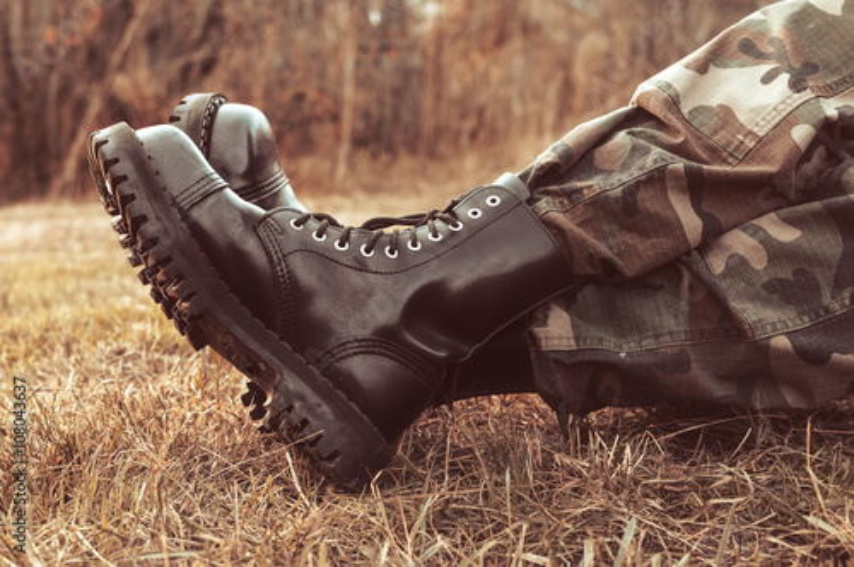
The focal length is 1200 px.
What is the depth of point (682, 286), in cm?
84.5
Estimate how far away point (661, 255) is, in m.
0.84
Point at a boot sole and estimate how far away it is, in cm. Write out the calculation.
Position in the image: (226, 315)
Edges: (89, 140), (366, 482)
Apparent size = sqrt((366 - 89)^2 + (482 - 140)^2) = 440 px
Physical size ≈ 30.0 cm
Distance from the camera = focal length * physical size / apparent size = 1200 * 30.0 / 440 = 81.8 cm
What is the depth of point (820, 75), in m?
0.86
